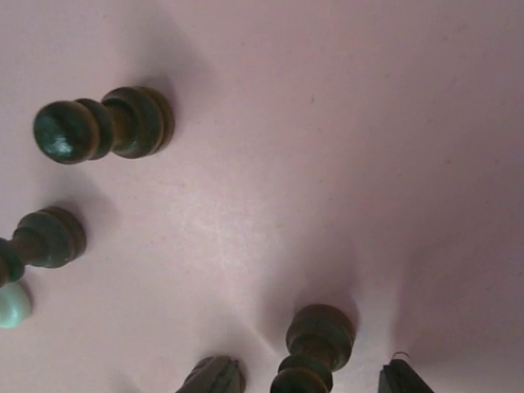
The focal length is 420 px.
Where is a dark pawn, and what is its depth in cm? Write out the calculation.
Pixel: (129, 125)
Endpoints: (34, 130), (173, 119)
Apparent size = sqrt((173 - 34)^2 + (130 - 119)^2) = 139 px
Real size: about 2.8 cm
Depth = focal length * real size / apparent size = 420 * 2.8 / 139 = 8.5 cm
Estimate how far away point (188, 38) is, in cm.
8.6
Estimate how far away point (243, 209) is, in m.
0.096
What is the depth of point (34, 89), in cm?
9.8
